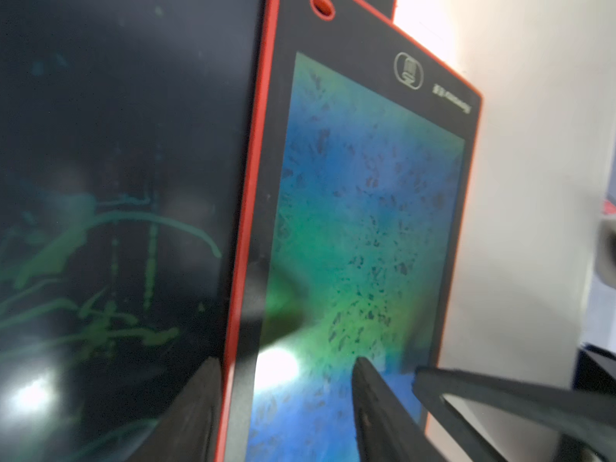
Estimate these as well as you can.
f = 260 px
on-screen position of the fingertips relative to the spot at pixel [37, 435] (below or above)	above
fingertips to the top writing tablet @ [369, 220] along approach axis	4.0 cm
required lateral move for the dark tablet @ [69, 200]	left
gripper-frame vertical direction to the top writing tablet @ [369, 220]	up
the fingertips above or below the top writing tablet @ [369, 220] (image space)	below
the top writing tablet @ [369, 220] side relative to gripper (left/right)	right
